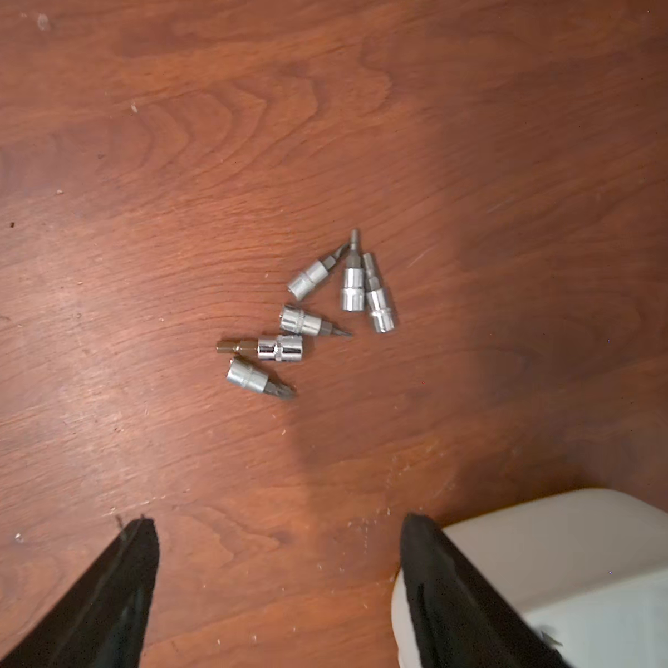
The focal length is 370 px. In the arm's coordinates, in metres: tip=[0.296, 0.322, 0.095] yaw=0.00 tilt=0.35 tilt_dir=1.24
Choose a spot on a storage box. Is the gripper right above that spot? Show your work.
Storage box: at (604, 555)
Spot straight below the gripper: (263, 418)
Gap right in the image ~ 0.124 m
Gap up in the image ~ -0.033 m
Image right, in the arm's axes = (cos(yaw), sin(yaw)) = (cos(0.00), sin(0.00)) = (1.000, 0.000)
Image up, in the arm's axes = (-sin(yaw), cos(yaw)) = (0.000, 1.000)
Move = gap right * image right + gap up * image up = 0.124 * (1.000, 0.000) + (-0.033) * (0.000, 1.000) = (0.124, -0.033) m
Goal = tip + move = (0.296, 0.322) + (0.124, -0.033) = (0.420, 0.289) m
Distance to move = sqrt(0.124**2 + (-0.033)**2) = 0.128 m
Lined up (within 0.02 m)? 0.128 >= 0.02, so no
